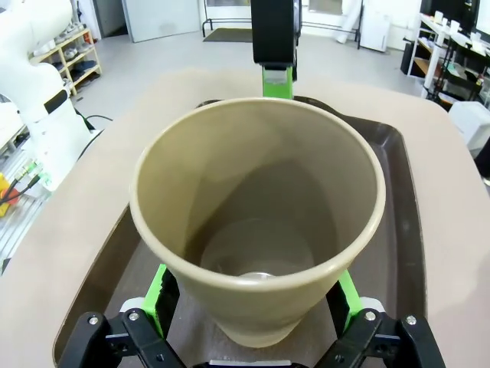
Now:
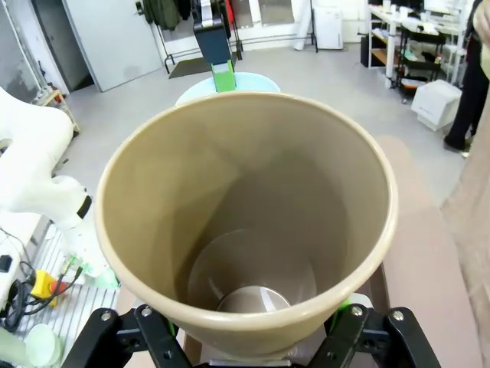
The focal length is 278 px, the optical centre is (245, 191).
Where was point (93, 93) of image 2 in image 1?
[125, 42]
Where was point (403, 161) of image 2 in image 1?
[446, 128]
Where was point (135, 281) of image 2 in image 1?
on the gripper
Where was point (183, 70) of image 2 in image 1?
[219, 36]
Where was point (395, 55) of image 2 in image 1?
[437, 67]
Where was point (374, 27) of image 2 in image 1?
[421, 36]
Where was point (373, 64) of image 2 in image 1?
[412, 73]
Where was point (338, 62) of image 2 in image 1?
[377, 63]
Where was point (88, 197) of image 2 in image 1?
[64, 92]
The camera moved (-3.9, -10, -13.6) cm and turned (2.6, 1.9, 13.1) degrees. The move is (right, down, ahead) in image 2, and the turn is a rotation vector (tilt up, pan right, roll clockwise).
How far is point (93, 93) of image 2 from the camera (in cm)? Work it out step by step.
Same point in image 1: (125, 42)
Lens distortion: too large to triangulate
Estimated depth ≈ 377.7 cm
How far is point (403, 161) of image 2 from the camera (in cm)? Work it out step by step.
Same point in image 1: (446, 128)
Lens distortion: too large to triangulate
Estimated depth ≈ 53.9 cm
